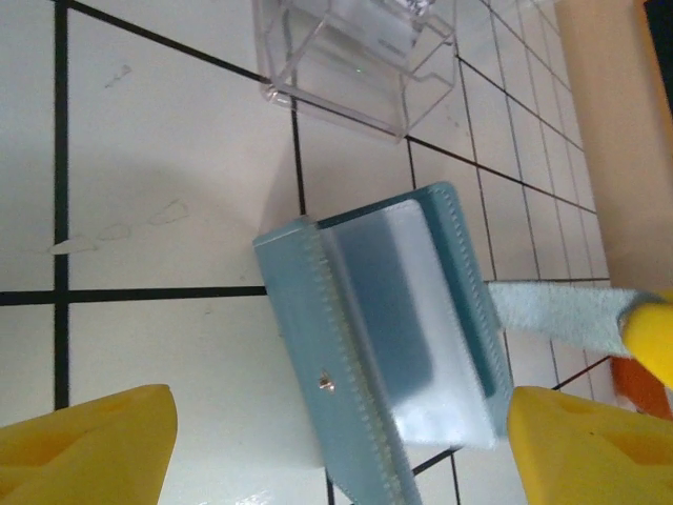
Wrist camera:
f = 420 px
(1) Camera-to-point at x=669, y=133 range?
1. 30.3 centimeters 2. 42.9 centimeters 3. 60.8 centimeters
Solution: 3. 60.8 centimeters
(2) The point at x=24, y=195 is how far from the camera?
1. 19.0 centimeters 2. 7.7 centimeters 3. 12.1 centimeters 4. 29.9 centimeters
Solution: 3. 12.1 centimeters
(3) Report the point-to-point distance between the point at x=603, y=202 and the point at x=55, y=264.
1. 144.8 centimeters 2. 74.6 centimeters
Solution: 2. 74.6 centimeters
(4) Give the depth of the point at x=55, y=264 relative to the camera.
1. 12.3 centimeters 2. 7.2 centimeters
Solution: 1. 12.3 centimeters
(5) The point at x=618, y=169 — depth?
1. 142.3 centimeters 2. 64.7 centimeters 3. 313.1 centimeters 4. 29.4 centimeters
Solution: 2. 64.7 centimeters
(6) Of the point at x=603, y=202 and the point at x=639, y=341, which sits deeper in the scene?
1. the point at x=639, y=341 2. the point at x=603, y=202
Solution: 2. the point at x=603, y=202
